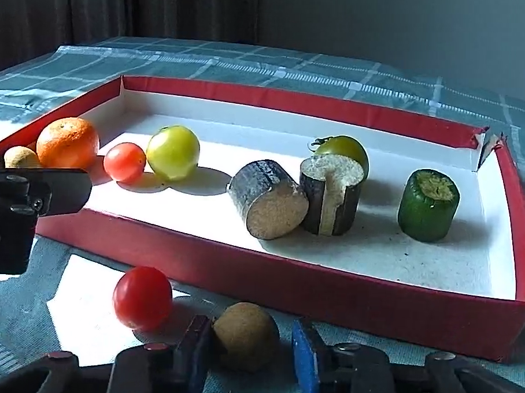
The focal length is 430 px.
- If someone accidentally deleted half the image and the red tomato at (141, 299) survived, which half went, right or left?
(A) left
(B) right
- (B) right
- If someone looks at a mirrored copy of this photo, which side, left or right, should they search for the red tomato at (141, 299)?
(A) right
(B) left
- (A) right
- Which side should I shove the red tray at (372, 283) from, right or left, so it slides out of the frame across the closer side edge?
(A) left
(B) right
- (A) left
